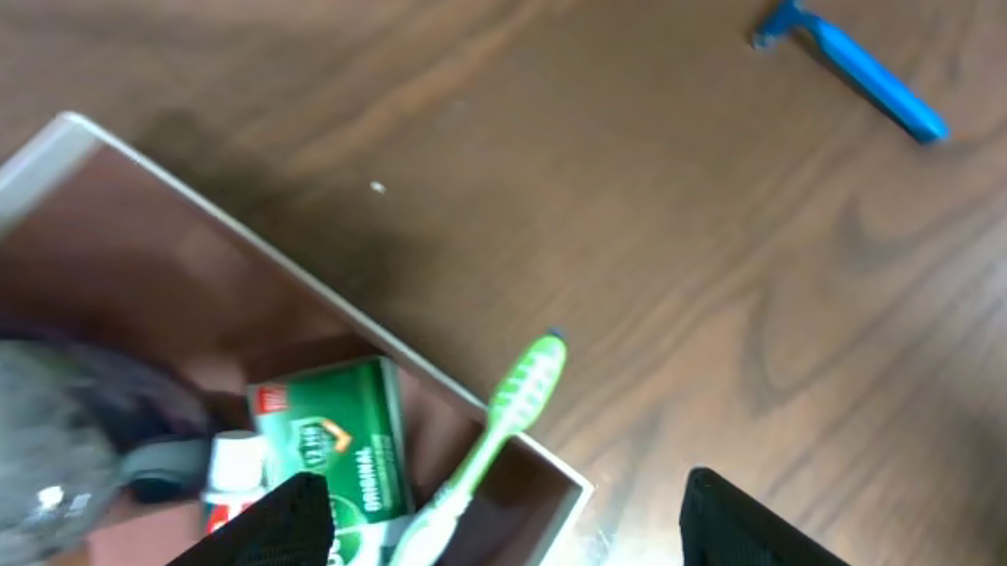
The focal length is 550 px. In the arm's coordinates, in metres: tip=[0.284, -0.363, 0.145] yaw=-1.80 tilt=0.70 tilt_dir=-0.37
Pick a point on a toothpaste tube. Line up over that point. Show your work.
Toothpaste tube: at (225, 490)
Spot straight below the gripper: (447, 462)
Offset right in the image ≈ -0.082 m
Offset up in the image ≈ -0.009 m
Image right, in the arm's axes = (cos(yaw), sin(yaw)) = (cos(-1.80), sin(-1.80)) = (-0.227, -0.974)
Image up, in the arm's axes = (-sin(yaw), cos(yaw)) = (0.974, -0.227)
Move = offset right × image right + offset up × image up = -0.082 × (-0.227, -0.974) + (-0.009) × (0.974, -0.227) = (0.010, 0.082) m
Target = tip + move = (0.284, -0.363) + (0.010, 0.082) = (0.294, -0.281) m
Length of the move = √(0.010² + 0.082²) = 0.083 m
Lined up already (within 0.02 m)? 0.083 ≥ 0.02, so no
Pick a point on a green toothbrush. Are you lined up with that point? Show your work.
Green toothbrush: at (492, 435)
Spot straight below the gripper: (447, 462)
Offset right in the image ≈ 0.006 m
Offset up in the image ≈ 0.012 m
Image right, in the arm's axes = (cos(yaw), sin(yaw)) = (cos(-1.80), sin(-1.80)) = (-0.227, -0.974)
Image up, in the arm's axes = (-sin(yaw), cos(yaw)) = (0.974, -0.227)
Move = offset right × image right + offset up × image up = 0.006 × (-0.227, -0.974) + 0.012 × (0.974, -0.227) = (0.010, -0.009) m
Target = tip + move = (0.284, -0.363) + (0.010, -0.009) = (0.294, -0.372) m
Length of the move = √(0.010² + (-0.009)²) = 0.013 m
Lined up (within 0.02 m)? 0.013 < 0.02, so yes
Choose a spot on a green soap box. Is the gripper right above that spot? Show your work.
Green soap box: at (345, 465)
Spot straight below the gripper: (447, 462)
Offset right in the image ≈ -0.040 m
Offset up in the image ≈ 0.000 m
Image right, in the arm's axes = (cos(yaw), sin(yaw)) = (cos(-1.80), sin(-1.80)) = (-0.227, -0.974)
Image up, in the arm's axes = (-sin(yaw), cos(yaw)) = (0.974, -0.227)
Move = offset right × image right + offset up × image up = -0.040 × (-0.227, -0.974) + 0.000 × (0.974, -0.227) = (0.009, 0.039) m
Target = tip + move = (0.284, -0.363) + (0.009, 0.039) = (0.293, -0.324) m
Length of the move = √(0.009² + 0.039²) = 0.040 m
Lined up (within 0.02 m)? 0.040 ≥ 0.02, so no
